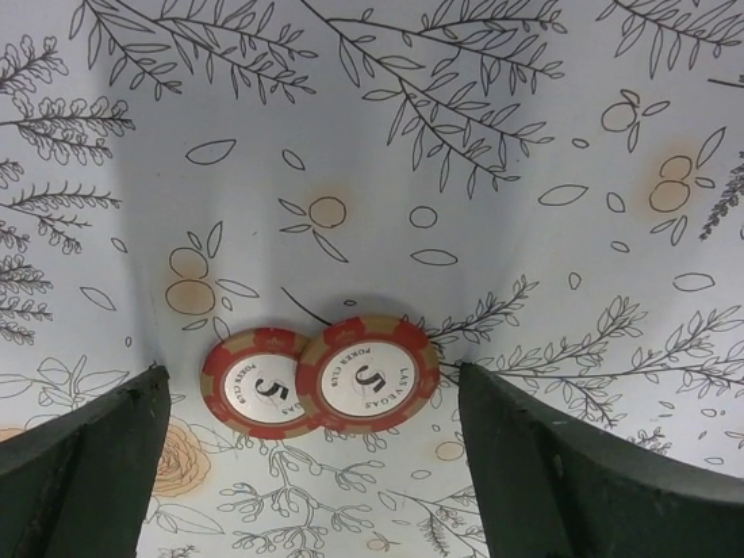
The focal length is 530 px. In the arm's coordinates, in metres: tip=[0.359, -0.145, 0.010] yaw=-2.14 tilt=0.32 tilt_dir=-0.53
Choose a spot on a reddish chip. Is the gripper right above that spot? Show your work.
Reddish chip: pixel (367, 375)
Where the gripper would land: (311, 383)
Gap right in the image ≈ 0.015 m
Gap up in the image ≈ 0.005 m
Image right, in the arm's axes = (cos(yaw), sin(yaw)) = (cos(-2.14), sin(-2.14)) = (-0.539, -0.842)
Image up, in the arm's axes = (-sin(yaw), cos(yaw)) = (0.842, -0.539)
Move = gap right × image right + gap up × image up = 0.015 × (-0.539, -0.842) + 0.005 × (0.842, -0.539) = (-0.004, -0.015) m
Target = tip + move = (0.359, -0.145) + (-0.004, -0.015) = (0.355, -0.160) m
Distance to move = √((-0.004)² + (-0.015)²) = 0.016 m
Lined up (within 0.02 m)? 0.016 < 0.02, so yes
